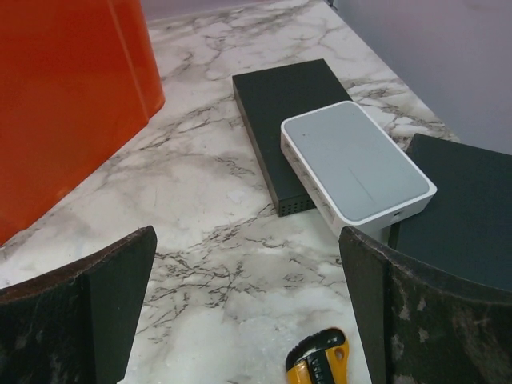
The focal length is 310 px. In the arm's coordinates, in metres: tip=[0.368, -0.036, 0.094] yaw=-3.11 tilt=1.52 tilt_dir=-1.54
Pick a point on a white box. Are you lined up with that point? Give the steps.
White box: pixel (352, 165)
Where the gripper would land if it went straight down: (255, 295)
Error right in the image ≈ 0.069 m
Error up in the image ≈ 0.072 m
Image right, in the arm's axes = (cos(yaw), sin(yaw)) = (cos(-3.11), sin(-3.11)) = (-1.000, -0.032)
Image up, in the arm's axes = (-sin(yaw), cos(yaw)) = (0.032, -1.000)
Move = error right * image right + error up * image up = 0.069 * (-1.000, -0.032) + 0.072 * (0.032, -1.000) = (-0.067, -0.074) m
Target = tip + move = (0.368, -0.036) + (-0.067, -0.074) = (0.301, -0.110) m
Length of the move = sqrt((-0.067)^2 + (-0.074)^2) = 0.100 m
Lined up (within 0.02 m)? 0.100 >= 0.02, so no
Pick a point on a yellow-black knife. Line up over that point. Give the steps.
Yellow-black knife: pixel (318, 364)
Where the gripper would land if it went straight down: (255, 295)
Error right in the image ≈ 0.036 m
Error up in the image ≈ -0.045 m
Image right, in the arm's axes = (cos(yaw), sin(yaw)) = (cos(-3.11), sin(-3.11)) = (-1.000, -0.032)
Image up, in the arm's axes = (-sin(yaw), cos(yaw)) = (0.032, -1.000)
Move = error right * image right + error up * image up = 0.036 * (-1.000, -0.032) + (-0.045) * (0.032, -1.000) = (-0.037, 0.044) m
Target = tip + move = (0.368, -0.036) + (-0.037, 0.044) = (0.331, 0.008) m
Length of the move = sqrt((-0.037)^2 + 0.044^2) = 0.057 m
Lined up before moving (within 0.02 m)? 0.057 >= 0.02, so no
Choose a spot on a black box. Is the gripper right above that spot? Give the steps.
Black box: pixel (288, 103)
Where the gripper would land if it went straight down: (255, 295)
Error right in the image ≈ 0.032 m
Error up in the image ≈ 0.167 m
Image right, in the arm's axes = (cos(yaw), sin(yaw)) = (cos(-3.11), sin(-3.11)) = (-1.000, -0.032)
Image up, in the arm's axes = (-sin(yaw), cos(yaw)) = (0.032, -1.000)
Move = error right * image right + error up * image up = 0.032 * (-1.000, -0.032) + 0.167 * (0.032, -1.000) = (-0.027, -0.168) m
Target = tip + move = (0.368, -0.036) + (-0.027, -0.168) = (0.341, -0.204) m
Length of the move = sqrt((-0.027)^2 + (-0.168)^2) = 0.170 m
Lined up (within 0.02 m)? 0.170 >= 0.02, so no
